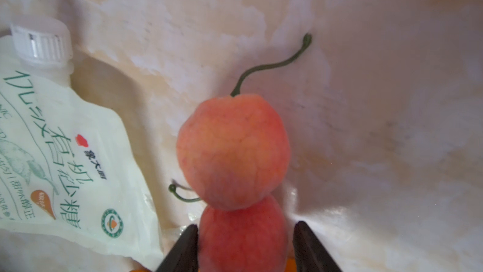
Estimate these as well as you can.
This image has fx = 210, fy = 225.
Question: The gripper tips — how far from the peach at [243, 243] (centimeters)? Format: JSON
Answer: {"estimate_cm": 1.9}

